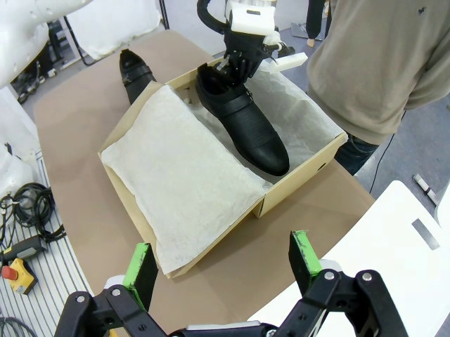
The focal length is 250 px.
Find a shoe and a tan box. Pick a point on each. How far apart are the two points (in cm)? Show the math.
Shoe: at (256, 140), depth ≈ 46.3 cm
Tan box: at (183, 86), depth ≈ 54.9 cm
Gap in the image plane ≈ 20.6 cm
Depth gap = 54.9 − 46.3 = 8.6 cm
Straight-line distance = √(gap in the image plane² + depth gap²) = √(20.6² + 8.6²) = 22.3 cm
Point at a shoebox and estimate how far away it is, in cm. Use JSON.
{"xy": [185, 217], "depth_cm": 45.1}
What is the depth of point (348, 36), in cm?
50.4
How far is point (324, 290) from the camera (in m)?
0.082
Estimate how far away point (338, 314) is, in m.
0.384
